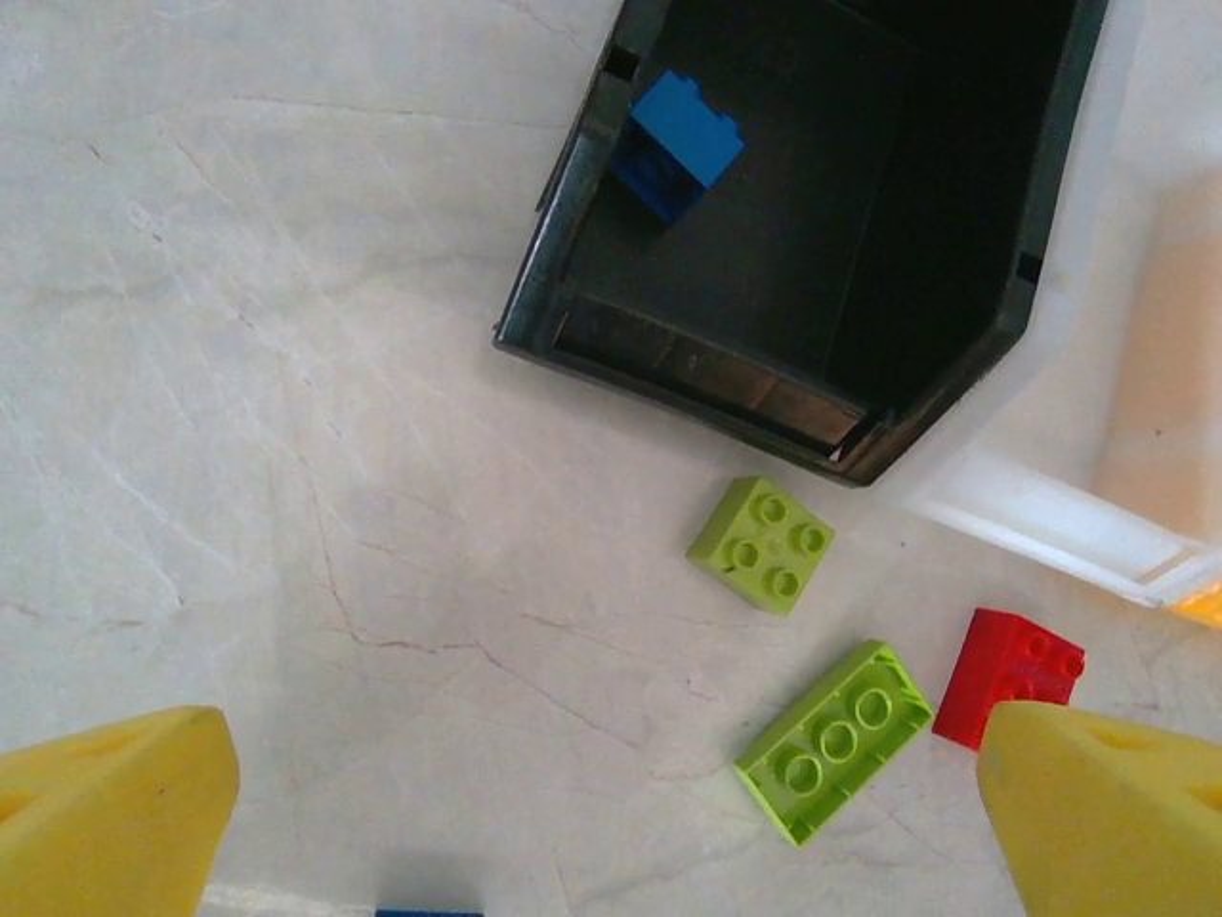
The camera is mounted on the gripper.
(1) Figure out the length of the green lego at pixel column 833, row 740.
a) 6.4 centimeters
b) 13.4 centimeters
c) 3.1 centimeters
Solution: a) 6.4 centimeters
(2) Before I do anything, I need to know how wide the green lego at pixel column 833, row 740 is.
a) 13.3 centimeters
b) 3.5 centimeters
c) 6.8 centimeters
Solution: b) 3.5 centimeters
